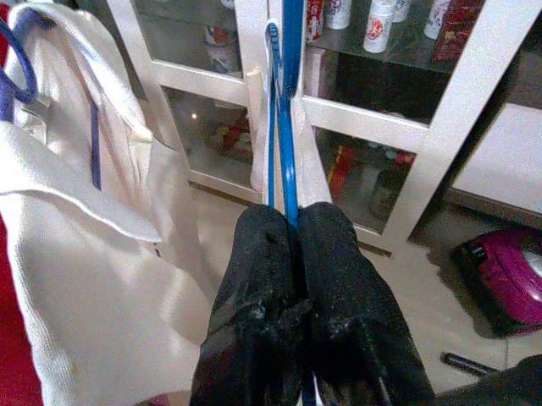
Between the surface at 422,282 and the surface at 299,325, the distance is 40.4 inches.
The surface at 300,244 sits 3.4 inches from the camera.
As for the surface at 218,298 and the surface at 434,262, the farther away is the surface at 434,262.
The surface at 299,325 sits 2.5 inches from the camera.
Measured from the camera, the surface at 367,21 is 23.6 inches away.
